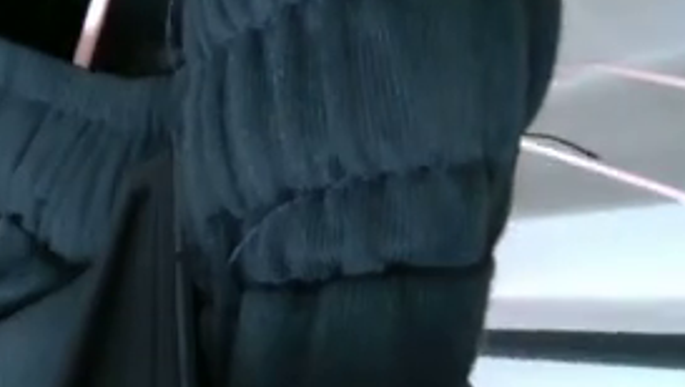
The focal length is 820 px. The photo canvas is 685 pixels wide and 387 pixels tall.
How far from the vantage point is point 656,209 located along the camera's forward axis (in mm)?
747

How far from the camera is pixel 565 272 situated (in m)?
0.856

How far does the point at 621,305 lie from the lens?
0.826 metres

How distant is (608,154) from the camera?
0.781m

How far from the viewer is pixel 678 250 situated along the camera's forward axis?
0.753 metres

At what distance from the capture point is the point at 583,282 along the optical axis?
2.772 ft

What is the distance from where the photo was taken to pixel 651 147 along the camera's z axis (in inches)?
29.37

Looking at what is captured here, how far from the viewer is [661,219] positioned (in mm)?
748

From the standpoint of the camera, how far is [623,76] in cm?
74.5
